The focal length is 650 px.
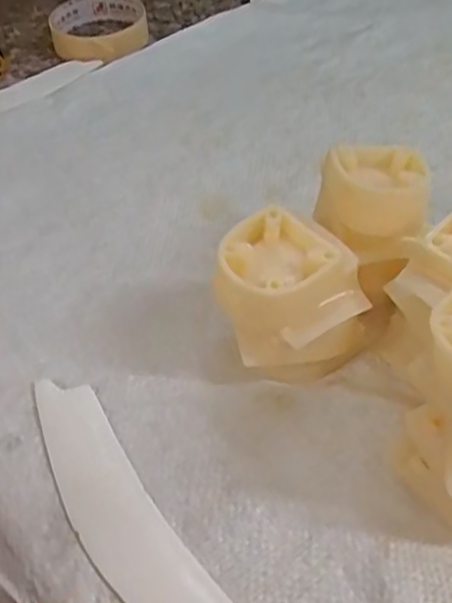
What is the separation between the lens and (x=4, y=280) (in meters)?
0.383

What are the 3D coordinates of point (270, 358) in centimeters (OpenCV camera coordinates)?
(2.1, 2.6, 30.8)

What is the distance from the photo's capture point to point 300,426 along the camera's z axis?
318mm

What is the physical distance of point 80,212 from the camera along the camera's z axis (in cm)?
42.0

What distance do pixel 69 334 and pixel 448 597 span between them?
220 millimetres

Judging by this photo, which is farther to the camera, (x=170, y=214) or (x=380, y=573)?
(x=170, y=214)

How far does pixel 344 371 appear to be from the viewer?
336mm

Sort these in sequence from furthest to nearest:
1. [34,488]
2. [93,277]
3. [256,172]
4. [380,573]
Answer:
[256,172] > [93,277] > [34,488] > [380,573]

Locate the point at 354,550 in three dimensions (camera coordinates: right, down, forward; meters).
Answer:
(0.054, 0.104, 0.279)

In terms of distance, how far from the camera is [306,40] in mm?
556

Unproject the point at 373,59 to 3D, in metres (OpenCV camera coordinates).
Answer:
(0.123, -0.200, 0.532)

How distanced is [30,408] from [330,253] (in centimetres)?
16.6

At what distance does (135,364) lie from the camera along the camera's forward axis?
1.111 ft

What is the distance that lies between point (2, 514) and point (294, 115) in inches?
13.27

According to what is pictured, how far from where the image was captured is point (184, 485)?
0.297 meters

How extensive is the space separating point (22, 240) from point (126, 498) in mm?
185

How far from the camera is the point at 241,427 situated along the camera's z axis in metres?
0.316

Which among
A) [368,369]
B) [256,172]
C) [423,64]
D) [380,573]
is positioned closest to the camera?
[380,573]

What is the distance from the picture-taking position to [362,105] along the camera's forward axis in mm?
478

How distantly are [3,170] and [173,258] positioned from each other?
5.63 inches

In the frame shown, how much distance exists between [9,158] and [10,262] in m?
0.092

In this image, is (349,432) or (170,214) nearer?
(349,432)

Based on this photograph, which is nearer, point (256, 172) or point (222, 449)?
point (222, 449)
